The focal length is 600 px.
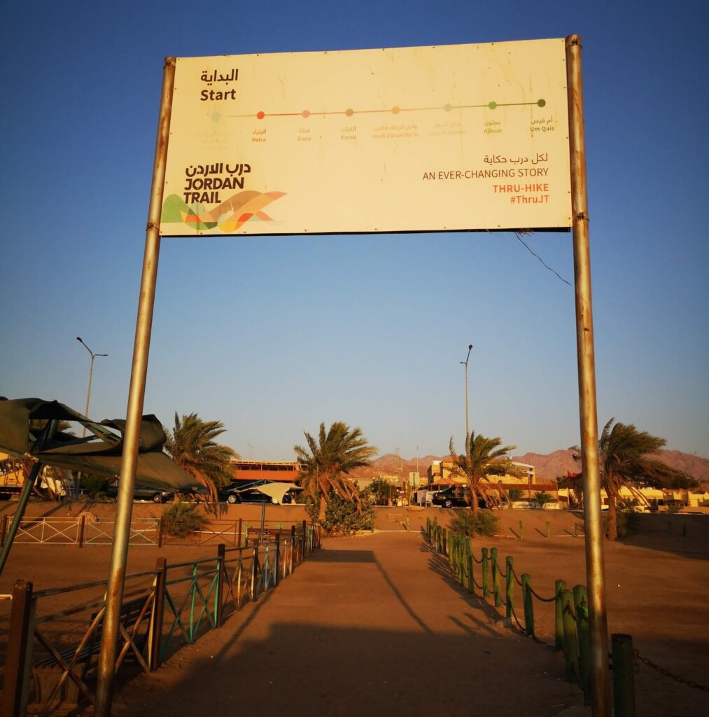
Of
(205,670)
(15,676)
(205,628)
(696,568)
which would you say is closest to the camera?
(15,676)

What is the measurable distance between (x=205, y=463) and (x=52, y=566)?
1598cm

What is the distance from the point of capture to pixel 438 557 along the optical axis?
22203 millimetres

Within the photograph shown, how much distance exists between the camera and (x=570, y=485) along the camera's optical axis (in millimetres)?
38531

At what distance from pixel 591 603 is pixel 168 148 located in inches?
211

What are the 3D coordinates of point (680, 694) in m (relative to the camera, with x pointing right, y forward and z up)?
(3.53, 6.54, -3.64)

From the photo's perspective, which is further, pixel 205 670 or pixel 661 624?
pixel 661 624

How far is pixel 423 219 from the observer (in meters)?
5.44

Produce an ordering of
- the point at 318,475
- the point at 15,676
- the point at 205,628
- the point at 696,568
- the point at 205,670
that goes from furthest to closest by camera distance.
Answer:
the point at 318,475 > the point at 696,568 > the point at 205,628 > the point at 205,670 > the point at 15,676

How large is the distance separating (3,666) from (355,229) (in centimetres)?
685

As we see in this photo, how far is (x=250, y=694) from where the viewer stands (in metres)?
6.35

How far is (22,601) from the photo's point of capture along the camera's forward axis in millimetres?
4434

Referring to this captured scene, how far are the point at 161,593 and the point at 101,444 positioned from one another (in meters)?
1.92

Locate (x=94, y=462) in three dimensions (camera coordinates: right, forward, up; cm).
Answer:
(-302, 700, -121)

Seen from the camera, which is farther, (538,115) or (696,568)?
(696,568)

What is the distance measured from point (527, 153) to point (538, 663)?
6303 millimetres

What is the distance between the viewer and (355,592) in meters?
13.8

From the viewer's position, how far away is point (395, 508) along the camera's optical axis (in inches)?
1592

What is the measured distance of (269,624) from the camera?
10.0 m

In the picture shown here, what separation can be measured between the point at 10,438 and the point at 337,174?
434 centimetres

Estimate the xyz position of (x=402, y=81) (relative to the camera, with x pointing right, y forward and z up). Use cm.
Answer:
(46, 571, 262)

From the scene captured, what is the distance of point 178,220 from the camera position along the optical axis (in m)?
5.63

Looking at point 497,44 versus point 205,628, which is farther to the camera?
point 205,628
